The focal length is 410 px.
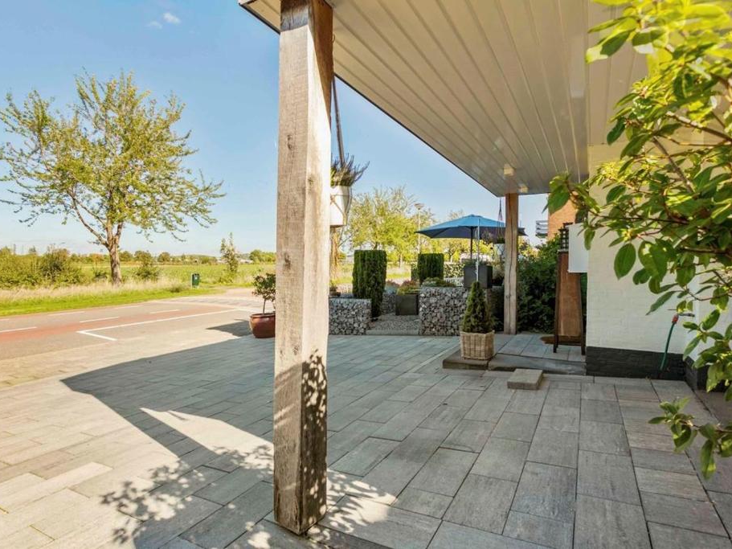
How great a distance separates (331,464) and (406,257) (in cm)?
1745

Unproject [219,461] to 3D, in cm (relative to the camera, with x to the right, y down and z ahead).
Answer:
(-92, 118, 256)

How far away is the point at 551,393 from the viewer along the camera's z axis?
12.4ft

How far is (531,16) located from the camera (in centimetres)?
225

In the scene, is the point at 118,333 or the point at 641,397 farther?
the point at 118,333

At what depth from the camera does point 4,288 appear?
14.2 m

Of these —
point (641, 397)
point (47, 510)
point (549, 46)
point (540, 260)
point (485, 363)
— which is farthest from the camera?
point (540, 260)

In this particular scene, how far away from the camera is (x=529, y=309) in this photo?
7386 millimetres

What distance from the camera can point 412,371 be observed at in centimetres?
476

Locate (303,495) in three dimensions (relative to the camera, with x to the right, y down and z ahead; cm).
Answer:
(-28, 99, 182)

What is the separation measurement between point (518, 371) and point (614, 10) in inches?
127

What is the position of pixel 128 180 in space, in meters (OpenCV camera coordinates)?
(-10.28, -4.06, 17.60)

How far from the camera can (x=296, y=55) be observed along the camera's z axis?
178 centimetres

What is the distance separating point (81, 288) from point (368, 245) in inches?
481

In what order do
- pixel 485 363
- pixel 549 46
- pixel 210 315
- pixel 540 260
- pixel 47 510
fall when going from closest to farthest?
pixel 47 510
pixel 549 46
pixel 485 363
pixel 540 260
pixel 210 315

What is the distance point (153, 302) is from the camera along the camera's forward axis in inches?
585

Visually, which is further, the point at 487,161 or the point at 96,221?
the point at 96,221

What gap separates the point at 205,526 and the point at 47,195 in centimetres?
1960

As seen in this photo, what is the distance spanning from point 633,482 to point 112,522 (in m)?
2.64

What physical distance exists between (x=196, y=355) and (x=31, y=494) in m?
3.91

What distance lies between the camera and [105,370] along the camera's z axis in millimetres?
5177

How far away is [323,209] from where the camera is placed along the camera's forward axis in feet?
6.13
